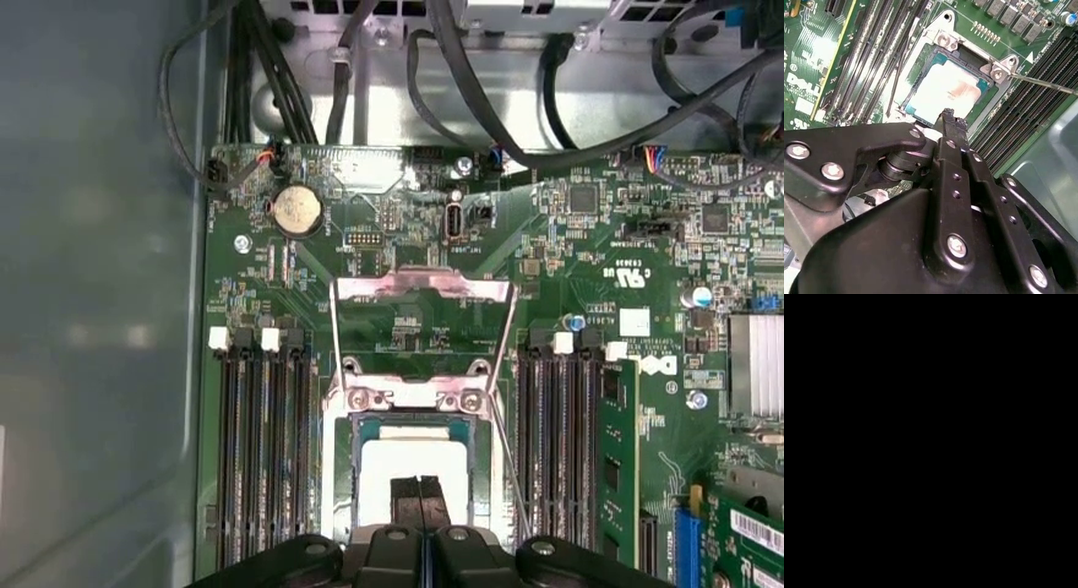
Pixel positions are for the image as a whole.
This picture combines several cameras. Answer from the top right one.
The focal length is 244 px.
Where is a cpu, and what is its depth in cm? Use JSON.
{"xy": [943, 89], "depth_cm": 18.1}
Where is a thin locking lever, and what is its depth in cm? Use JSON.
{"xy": [1047, 85], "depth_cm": 13.9}
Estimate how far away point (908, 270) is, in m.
0.057
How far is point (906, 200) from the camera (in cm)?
7.9
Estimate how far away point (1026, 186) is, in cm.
20.1
